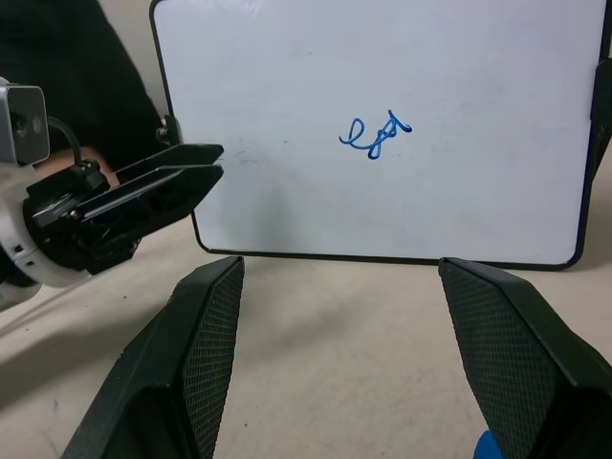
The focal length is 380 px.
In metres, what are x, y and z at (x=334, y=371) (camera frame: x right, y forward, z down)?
(0.018, 0.203, 0.077)

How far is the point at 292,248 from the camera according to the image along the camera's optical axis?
31.0cm

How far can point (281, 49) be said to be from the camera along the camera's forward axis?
25.7 cm

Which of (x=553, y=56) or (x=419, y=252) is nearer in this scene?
(x=553, y=56)

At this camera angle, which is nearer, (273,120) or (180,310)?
(180,310)

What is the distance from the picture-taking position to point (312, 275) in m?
0.28

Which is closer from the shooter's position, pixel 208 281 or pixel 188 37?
pixel 208 281

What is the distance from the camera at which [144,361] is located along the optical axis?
6.1 cm

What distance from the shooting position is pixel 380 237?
0.28 m

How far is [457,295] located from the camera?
0.302ft

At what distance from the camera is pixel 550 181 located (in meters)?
0.23

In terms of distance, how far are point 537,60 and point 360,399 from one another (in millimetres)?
207

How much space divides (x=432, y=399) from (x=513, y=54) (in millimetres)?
190

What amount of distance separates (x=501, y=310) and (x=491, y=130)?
0.19 metres

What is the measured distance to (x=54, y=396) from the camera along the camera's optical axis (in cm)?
22.8

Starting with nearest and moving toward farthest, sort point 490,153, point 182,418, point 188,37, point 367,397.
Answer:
point 182,418 < point 367,397 < point 490,153 < point 188,37

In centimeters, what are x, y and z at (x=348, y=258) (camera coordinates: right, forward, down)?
(3.7, 29.7, 2.3)

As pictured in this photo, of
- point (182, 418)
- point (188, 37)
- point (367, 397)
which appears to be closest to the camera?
point (182, 418)

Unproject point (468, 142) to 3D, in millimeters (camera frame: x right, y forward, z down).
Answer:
(104, 234, -54)

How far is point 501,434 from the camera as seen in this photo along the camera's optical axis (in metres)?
0.07

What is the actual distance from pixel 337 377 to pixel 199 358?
150 millimetres

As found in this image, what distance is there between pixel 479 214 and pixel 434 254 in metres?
0.04

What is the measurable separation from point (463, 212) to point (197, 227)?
223 millimetres
